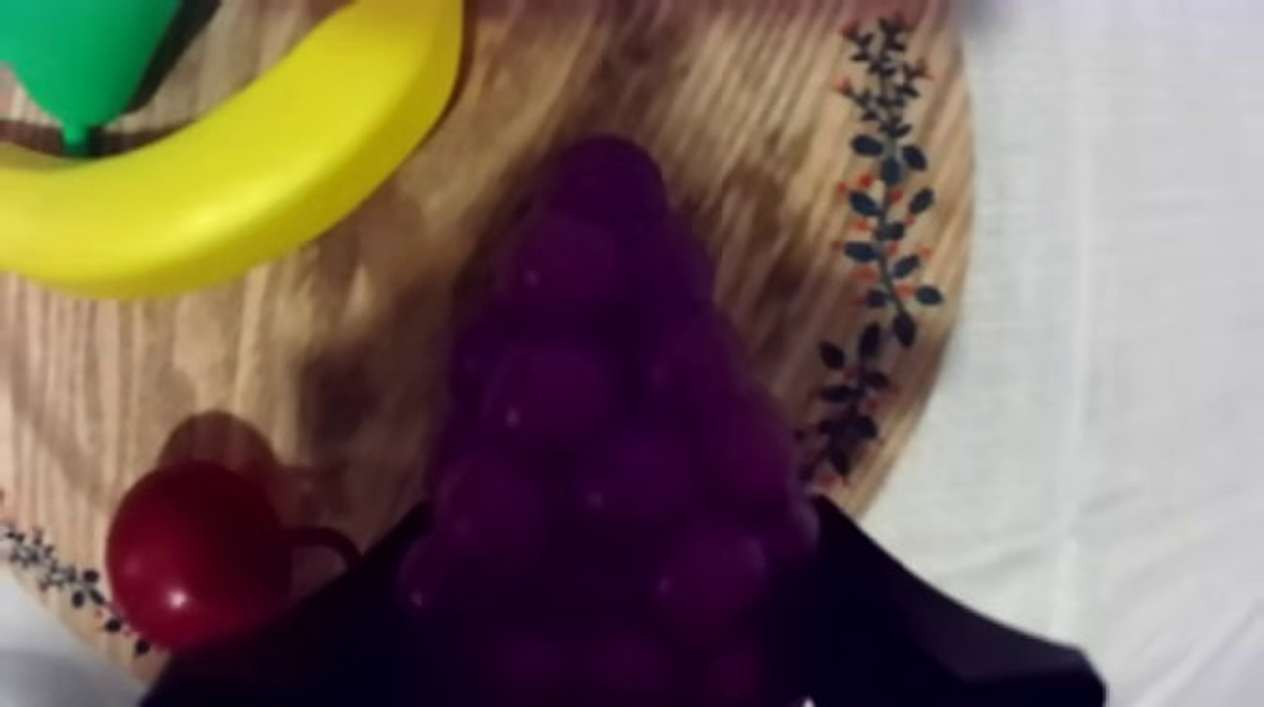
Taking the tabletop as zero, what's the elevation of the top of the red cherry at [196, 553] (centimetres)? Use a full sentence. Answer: Measured up from the tabletop, the highest point of the red cherry at [196, 553] is at 4.5 centimetres.
